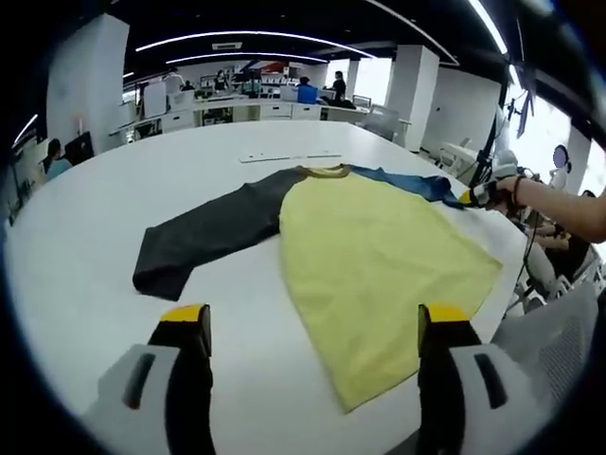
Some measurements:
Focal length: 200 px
<question>What is the direct line distance between the shirt at (379, 256) and the spot at (451, 79), in cm? Number only.</question>
<answer>552</answer>
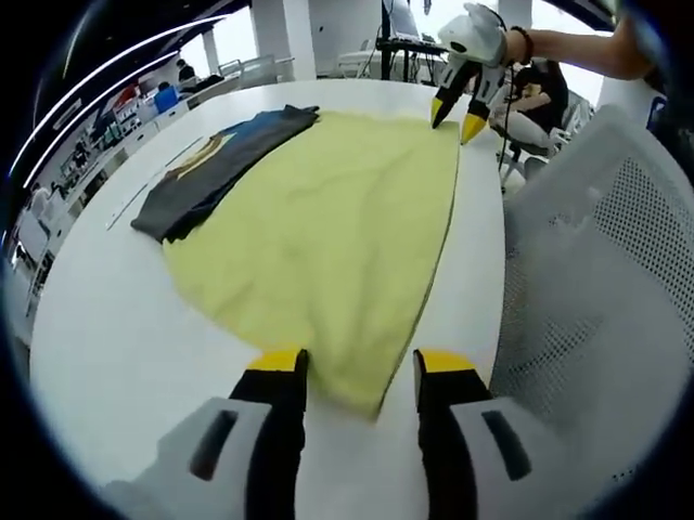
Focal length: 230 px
<question>What is the direct line distance between the dark shirt at (211, 169) and the spot at (278, 174), in cm? Number only.</question>
<answer>12</answer>
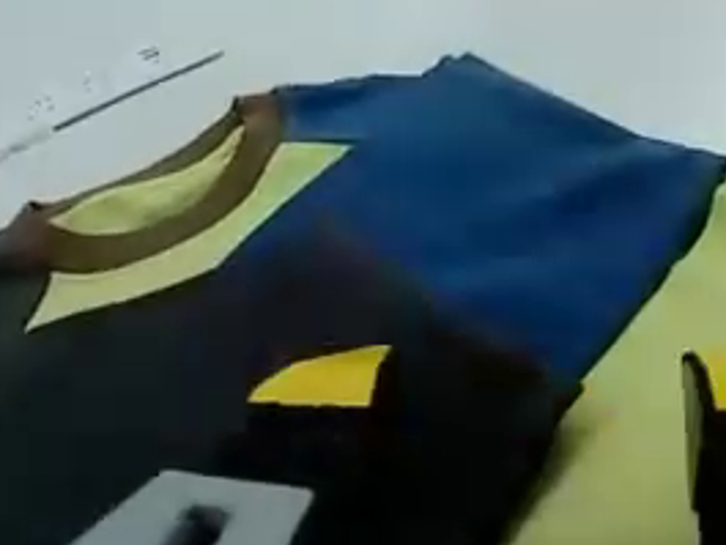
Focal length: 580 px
<question>What is the direct line distance between the spot at (176, 234) and the spot at (617, 403), in cm? Number only.</question>
<answer>16</answer>
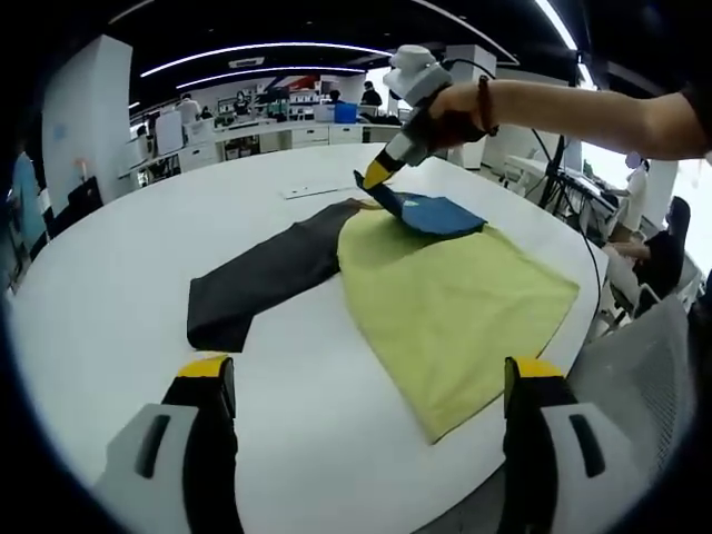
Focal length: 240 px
<question>What is the direct line distance between the spot at (224, 244) and the garment at (446, 300), in cm? Number only.</question>
<answer>35</answer>
